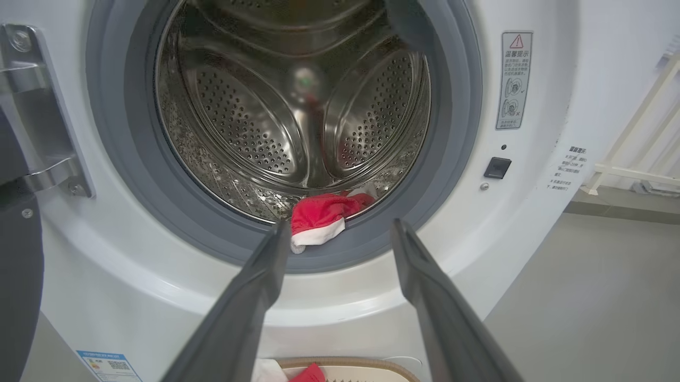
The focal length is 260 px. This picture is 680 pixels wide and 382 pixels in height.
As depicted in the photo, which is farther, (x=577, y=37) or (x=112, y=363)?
(x=112, y=363)

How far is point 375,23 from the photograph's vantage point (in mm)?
460

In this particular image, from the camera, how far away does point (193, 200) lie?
0.287 meters

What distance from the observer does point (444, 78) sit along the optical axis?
22.1cm

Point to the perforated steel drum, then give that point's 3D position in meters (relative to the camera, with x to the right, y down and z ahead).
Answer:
[255, 121], at (-0.184, -0.138, 0.555)

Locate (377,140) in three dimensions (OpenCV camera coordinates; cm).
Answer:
(8.6, -10.4, 60.5)

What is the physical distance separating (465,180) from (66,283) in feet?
1.459

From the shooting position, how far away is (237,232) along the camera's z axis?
12.15 inches

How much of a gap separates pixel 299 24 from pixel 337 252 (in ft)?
1.298

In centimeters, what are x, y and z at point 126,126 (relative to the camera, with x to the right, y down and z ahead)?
(-17.8, -5.0, 20.7)

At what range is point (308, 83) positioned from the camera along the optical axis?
52.5 cm

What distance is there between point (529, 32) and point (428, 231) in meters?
0.211

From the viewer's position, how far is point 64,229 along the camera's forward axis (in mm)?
234

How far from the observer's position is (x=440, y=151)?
256 mm

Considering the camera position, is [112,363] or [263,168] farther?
[263,168]

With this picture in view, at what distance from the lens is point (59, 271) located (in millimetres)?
253

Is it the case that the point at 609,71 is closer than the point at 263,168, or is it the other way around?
the point at 609,71

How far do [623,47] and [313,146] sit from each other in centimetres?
50.6
